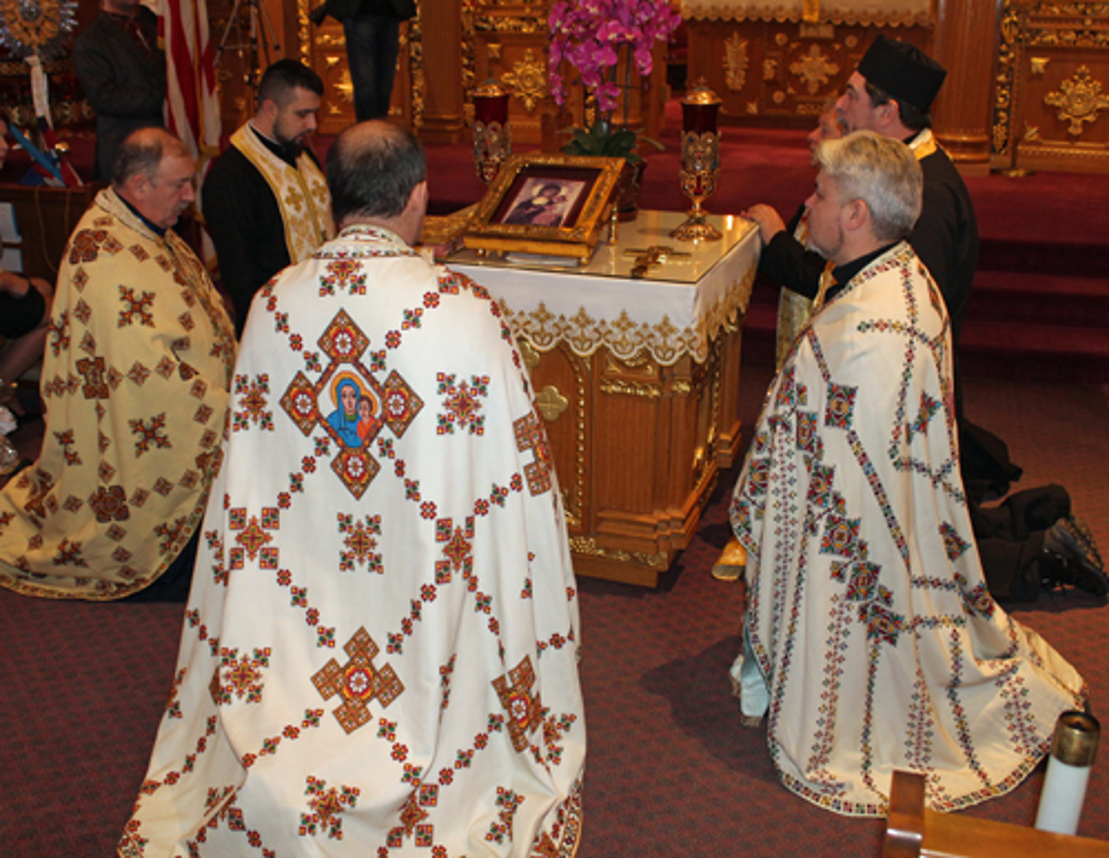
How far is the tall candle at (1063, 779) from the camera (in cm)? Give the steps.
Endpoints: (1081, 711), (1055, 832)
Real span ≈ 14.2 cm
Span in the image = √((1081 - 1055)² + (832 - 711)²) = 124 px
Focal length ≈ 1120 px
Depth = focal length × real span / span in the image = 1120 × 14.2 / 124 = 128.3 cm
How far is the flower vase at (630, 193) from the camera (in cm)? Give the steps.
Endpoints: (636, 161), (623, 220)
Real span ≈ 24.1 cm
Span in the image = √((636 - 623)² + (220 - 161)²) = 60 px
Depth = focal length × real span / span in the image = 1120 × 24.1 / 60 = 449.9 cm
